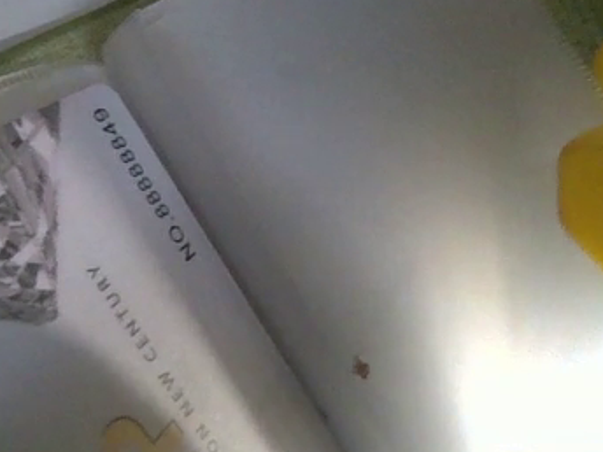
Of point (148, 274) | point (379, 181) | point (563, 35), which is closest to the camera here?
point (148, 274)

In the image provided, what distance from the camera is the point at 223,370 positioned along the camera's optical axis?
9.6 centimetres

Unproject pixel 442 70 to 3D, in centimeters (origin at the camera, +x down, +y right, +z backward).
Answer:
(-2.7, 2.4, -12.3)

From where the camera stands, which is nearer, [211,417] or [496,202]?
[211,417]

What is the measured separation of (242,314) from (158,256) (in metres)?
0.02

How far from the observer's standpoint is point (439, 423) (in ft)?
0.38

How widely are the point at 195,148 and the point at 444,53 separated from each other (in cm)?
5.0

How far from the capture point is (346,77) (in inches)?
4.49

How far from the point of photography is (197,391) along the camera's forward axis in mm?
92

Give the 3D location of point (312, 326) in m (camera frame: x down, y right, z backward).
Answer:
(0.016, 0.002, -0.108)

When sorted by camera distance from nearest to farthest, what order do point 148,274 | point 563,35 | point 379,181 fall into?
point 148,274 < point 379,181 < point 563,35

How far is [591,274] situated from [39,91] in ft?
0.33

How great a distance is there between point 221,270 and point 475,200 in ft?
0.16

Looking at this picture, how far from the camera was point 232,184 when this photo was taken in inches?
4.04

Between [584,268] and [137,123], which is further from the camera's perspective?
[584,268]

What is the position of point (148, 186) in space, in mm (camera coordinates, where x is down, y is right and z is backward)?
(-5, -22, -96)

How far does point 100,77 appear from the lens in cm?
9.7

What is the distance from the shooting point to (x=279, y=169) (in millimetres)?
107

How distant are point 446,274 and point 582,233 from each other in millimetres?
24

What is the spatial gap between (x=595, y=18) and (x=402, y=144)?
62 millimetres

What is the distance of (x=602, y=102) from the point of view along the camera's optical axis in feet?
0.45

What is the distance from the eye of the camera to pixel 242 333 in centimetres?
10.1

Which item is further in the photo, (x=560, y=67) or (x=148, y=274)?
(x=560, y=67)
